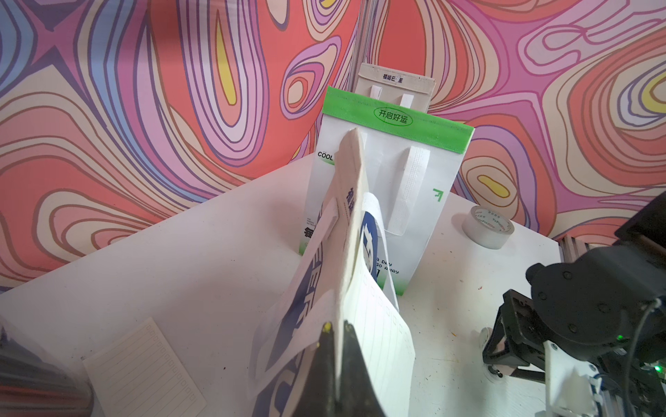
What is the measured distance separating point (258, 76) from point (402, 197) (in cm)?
42.8

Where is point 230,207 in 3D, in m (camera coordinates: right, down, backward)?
(-0.229, 0.005, -0.514)

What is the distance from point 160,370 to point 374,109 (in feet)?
1.327

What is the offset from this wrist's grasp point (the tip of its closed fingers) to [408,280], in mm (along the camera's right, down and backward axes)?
(120, 65, -285)

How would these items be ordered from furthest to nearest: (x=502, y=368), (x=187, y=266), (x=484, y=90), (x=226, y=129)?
(x=484, y=90) → (x=226, y=129) → (x=187, y=266) → (x=502, y=368)

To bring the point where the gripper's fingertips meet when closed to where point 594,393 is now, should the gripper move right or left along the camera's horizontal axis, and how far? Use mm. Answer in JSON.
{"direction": "right", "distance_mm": 232}

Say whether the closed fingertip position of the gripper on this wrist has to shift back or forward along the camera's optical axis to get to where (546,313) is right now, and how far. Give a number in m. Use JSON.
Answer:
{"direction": "forward", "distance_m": 0.121}

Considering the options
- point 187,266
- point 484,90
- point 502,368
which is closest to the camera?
point 502,368

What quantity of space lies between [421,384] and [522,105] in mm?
639

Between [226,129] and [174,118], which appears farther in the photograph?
[226,129]

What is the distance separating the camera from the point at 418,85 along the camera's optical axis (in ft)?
1.845

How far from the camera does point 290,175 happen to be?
64.8cm

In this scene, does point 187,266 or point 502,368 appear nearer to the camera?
point 502,368

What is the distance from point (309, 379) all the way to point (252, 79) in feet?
1.873

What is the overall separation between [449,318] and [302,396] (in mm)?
405

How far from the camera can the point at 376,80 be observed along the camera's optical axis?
0.603m

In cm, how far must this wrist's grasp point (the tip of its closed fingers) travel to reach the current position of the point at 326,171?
27.8

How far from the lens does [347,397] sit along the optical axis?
0.200 ft

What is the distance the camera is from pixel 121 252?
1.282 ft

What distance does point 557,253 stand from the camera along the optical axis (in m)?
0.565

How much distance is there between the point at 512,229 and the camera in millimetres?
541

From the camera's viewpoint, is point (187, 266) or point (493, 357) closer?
point (493, 357)

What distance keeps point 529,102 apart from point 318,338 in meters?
0.744

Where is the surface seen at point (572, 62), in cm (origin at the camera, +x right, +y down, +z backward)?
(51.9, -29.0, -50.6)

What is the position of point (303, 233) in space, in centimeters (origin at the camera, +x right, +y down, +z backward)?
(-5.4, 4.7, -40.9)

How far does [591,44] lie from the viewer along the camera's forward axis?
0.480 m

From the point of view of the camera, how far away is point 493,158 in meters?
0.665
